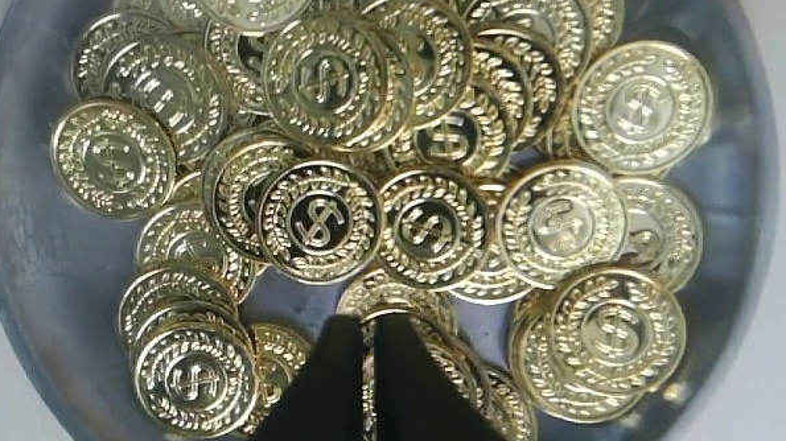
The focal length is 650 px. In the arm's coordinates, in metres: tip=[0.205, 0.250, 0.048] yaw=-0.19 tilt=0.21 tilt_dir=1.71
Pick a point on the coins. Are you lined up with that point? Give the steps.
Coins: at (322, 221)
Going straight down, the gripper lands at: (377, 282)
Error right in the image ≈ -0.013 m
Error up in the image ≈ 0.017 m
Image right, in the arm's axes = (cos(yaw), sin(yaw)) = (cos(-0.19), sin(-0.19)) = (0.982, -0.189)
Image up, in the arm's axes = (-sin(yaw), cos(yaw)) = (0.189, 0.982)
Move = error right × image right + error up × image up = -0.013 × (0.982, -0.189) + 0.017 × (0.189, 0.982) = (-0.010, 0.019) m
Target = tip + move = (0.205, 0.250) + (-0.010, 0.019) = (0.195, 0.269) m
Distance to move = √((-0.010)² + 0.019²) = 0.021 m
Lined up (within 0.02 m)? 0.021 ≥ 0.02, so no
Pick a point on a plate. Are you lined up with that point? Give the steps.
Plate: at (48, 273)
Going straight down, the gripper lands at: (377, 282)
Error right in the image ≈ -0.086 m
Error up in the image ≈ 0.000 m
Image right, in the arm's axes = (cos(yaw), sin(yaw)) = (cos(-0.19), sin(-0.19)) = (0.982, -0.189)
Image up, in the arm's axes = (-sin(yaw), cos(yaw)) = (0.189, 0.982)
Move = error right × image right + error up × image up = -0.086 × (0.982, -0.189) + 0.000 × (0.189, 0.982) = (-0.084, 0.016) m
Target = tip + move = (0.205, 0.250) + (-0.084, 0.016) = (0.121, 0.266) m
Distance to move = √((-0.084)² + 0.016²) = 0.086 m
Lined up (within 0.02 m)? 0.086 ≥ 0.02, so no
